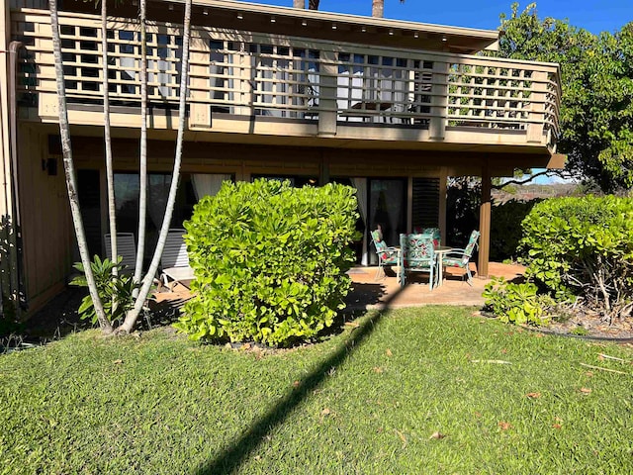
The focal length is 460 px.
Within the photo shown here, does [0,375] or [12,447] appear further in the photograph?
[0,375]

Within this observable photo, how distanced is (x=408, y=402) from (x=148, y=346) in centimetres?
282

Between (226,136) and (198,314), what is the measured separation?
3556 millimetres

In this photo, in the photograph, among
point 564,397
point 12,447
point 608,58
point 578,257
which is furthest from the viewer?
point 608,58

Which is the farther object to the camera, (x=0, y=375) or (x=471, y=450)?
(x=0, y=375)

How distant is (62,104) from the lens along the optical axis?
15.7 ft

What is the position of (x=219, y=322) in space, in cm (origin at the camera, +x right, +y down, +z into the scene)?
(-100, 87, 478)

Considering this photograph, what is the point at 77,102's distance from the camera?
7.47 metres

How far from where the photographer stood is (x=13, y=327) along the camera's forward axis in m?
5.18

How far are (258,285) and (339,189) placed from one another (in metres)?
1.59

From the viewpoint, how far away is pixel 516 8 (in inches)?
635

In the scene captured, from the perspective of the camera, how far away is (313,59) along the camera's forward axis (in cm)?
709

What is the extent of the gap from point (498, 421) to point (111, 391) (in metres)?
3.06

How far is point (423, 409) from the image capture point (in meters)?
3.58

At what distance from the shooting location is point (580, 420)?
341 cm

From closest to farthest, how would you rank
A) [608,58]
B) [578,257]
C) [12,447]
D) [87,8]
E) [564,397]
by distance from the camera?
[12,447] < [564,397] < [578,257] < [87,8] < [608,58]

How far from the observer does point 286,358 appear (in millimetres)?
4648

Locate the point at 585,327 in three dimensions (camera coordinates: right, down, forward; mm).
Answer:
(3244, 1081, 5617)

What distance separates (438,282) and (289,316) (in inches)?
171

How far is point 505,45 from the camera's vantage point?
16.3 metres

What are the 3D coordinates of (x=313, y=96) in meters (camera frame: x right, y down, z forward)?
(-0.05, -2.18, 7.18)

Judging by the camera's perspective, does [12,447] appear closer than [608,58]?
Yes

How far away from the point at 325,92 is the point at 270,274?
394 cm
